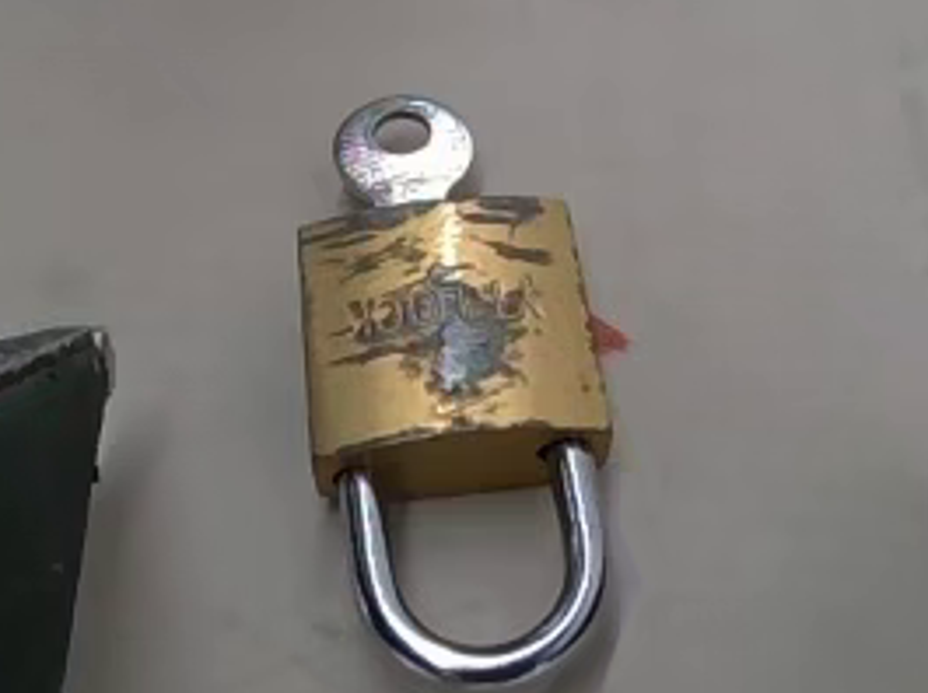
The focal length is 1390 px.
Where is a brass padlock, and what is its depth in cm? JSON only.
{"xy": [456, 383], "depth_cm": 10.6}
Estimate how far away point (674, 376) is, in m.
0.12
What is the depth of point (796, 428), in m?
0.11
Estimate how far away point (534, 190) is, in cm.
12.8
